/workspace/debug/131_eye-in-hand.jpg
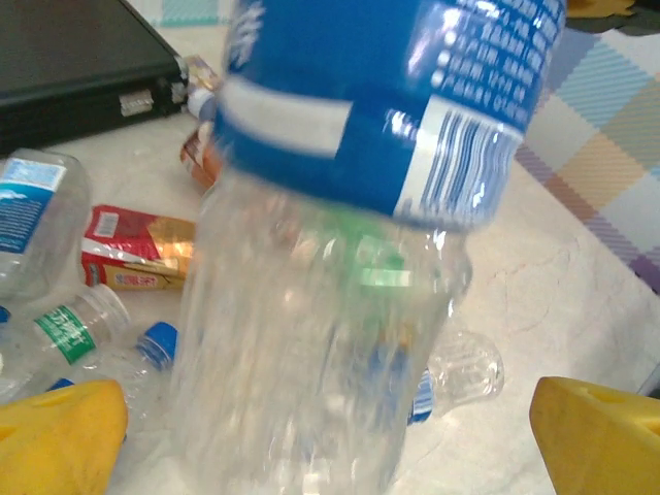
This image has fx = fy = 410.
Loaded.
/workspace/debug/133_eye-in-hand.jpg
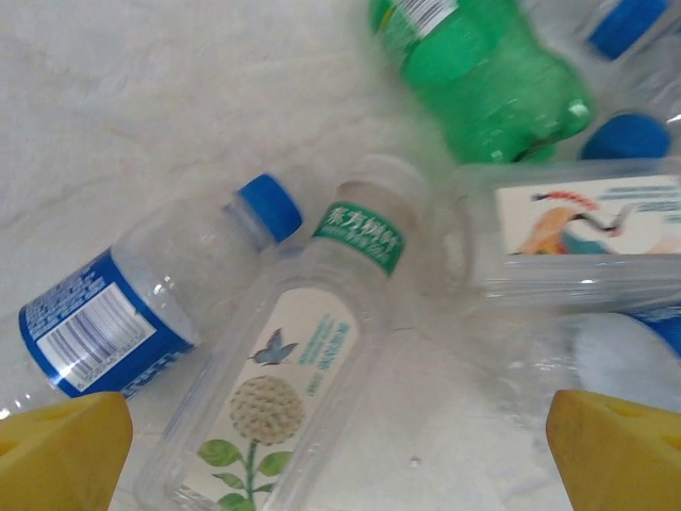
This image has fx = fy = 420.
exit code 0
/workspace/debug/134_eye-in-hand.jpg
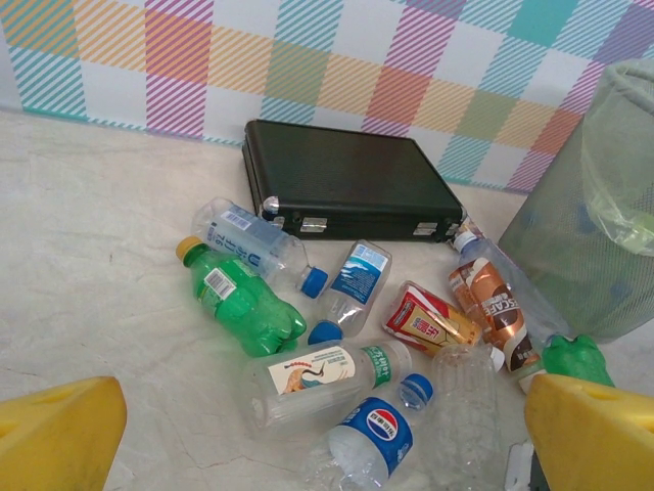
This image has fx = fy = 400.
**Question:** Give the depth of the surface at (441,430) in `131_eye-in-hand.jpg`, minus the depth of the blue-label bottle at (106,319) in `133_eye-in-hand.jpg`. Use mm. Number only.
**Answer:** 191

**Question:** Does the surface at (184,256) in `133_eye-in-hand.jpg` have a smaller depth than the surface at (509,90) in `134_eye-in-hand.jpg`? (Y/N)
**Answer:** Y

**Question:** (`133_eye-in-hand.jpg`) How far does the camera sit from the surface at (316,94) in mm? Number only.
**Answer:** 234

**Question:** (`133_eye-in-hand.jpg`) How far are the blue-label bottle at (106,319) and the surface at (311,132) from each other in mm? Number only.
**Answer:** 139

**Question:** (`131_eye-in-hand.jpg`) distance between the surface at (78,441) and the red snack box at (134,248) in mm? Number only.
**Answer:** 240

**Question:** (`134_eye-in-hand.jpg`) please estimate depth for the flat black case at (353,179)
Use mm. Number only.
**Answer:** 553

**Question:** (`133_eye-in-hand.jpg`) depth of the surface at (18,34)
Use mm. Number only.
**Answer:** 246

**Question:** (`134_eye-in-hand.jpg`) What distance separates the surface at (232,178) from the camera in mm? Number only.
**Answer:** 590

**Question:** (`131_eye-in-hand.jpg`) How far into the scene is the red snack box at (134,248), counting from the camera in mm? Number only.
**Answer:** 295

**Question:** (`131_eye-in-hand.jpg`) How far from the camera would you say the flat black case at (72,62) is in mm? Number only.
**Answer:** 376

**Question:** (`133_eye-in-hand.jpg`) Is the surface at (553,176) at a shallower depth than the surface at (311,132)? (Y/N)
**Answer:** Y

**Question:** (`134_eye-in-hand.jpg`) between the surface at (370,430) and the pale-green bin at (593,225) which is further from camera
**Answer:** pale-green bin at (593,225)

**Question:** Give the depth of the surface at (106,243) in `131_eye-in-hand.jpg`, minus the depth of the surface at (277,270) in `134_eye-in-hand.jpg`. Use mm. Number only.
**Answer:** -143

